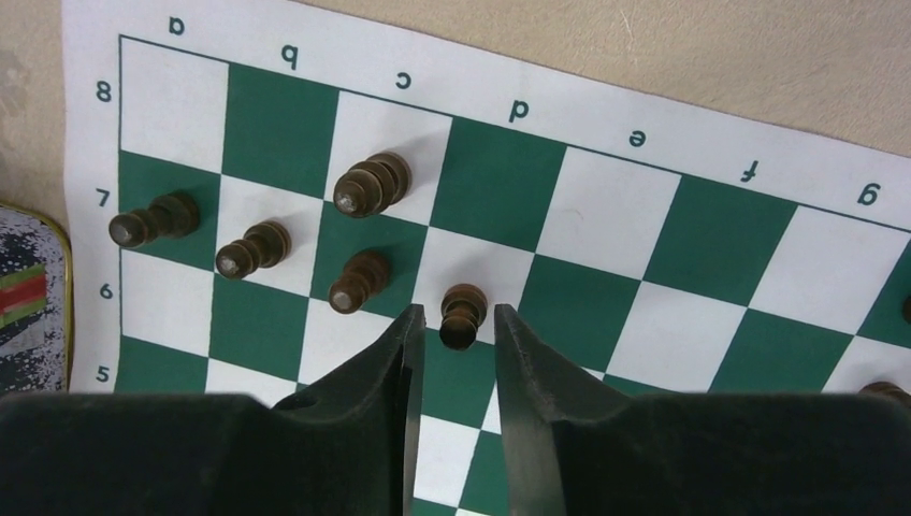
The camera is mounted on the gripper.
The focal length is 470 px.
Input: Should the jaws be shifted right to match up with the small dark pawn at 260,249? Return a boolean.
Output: false
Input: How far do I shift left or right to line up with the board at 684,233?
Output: From here, 7.3 cm right.
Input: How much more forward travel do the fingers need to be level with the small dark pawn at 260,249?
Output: Still 1.7 cm.
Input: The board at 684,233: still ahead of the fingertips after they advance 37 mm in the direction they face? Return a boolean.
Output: false
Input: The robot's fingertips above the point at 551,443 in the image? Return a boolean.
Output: True.
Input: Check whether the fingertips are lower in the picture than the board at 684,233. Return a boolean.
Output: True.
